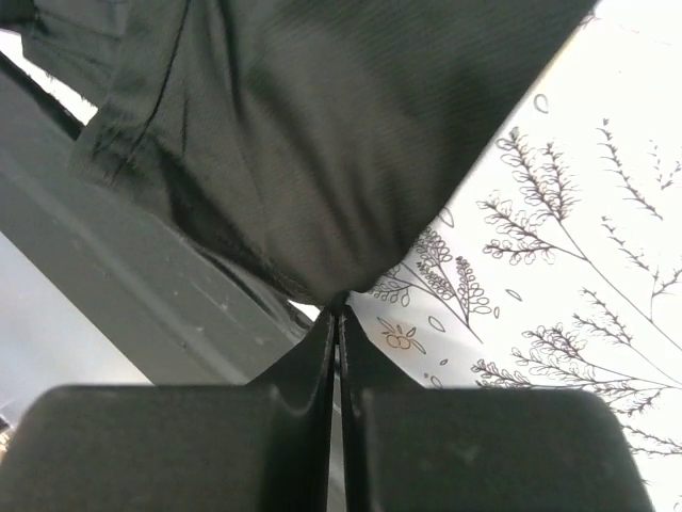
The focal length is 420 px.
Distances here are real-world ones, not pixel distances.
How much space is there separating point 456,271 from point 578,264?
0.032 meters

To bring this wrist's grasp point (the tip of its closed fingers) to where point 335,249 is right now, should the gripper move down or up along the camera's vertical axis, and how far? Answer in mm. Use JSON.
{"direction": "up", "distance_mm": 23}

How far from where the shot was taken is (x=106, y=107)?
0.542 ft

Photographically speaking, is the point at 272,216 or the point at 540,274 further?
the point at 272,216

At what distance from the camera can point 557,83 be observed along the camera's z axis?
0.305 feet

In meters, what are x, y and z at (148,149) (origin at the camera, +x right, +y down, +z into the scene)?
(-0.076, -0.043, 0.163)

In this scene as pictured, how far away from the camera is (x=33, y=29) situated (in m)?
0.174

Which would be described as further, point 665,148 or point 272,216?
point 272,216

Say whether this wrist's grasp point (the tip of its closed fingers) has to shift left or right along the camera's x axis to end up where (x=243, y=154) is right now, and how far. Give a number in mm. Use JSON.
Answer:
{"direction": "left", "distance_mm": 32}

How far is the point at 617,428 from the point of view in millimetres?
32

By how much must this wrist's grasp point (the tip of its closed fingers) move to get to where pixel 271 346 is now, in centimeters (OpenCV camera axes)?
(-3.0, 1.9, 3.6)

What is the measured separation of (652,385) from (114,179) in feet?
0.664

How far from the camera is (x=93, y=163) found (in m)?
0.182

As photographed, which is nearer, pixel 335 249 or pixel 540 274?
pixel 540 274

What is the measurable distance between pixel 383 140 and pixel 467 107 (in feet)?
0.077

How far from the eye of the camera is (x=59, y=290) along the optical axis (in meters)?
0.281

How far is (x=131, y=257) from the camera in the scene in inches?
8.50

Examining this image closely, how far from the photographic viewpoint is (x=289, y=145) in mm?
131

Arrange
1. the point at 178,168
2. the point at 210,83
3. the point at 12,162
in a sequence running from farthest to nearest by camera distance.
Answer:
the point at 12,162 → the point at 178,168 → the point at 210,83

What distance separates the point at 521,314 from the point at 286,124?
0.089 meters

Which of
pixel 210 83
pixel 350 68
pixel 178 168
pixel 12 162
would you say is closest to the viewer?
pixel 350 68

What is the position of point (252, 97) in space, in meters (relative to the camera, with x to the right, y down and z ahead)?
(-0.028, -0.051, 0.130)

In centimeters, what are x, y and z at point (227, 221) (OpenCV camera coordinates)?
(-4.4, -1.5, 16.0)

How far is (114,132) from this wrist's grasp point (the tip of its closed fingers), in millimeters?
117

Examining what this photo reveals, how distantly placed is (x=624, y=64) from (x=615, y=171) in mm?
22

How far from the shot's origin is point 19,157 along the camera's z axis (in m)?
0.236

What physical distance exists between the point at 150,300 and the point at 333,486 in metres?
0.175
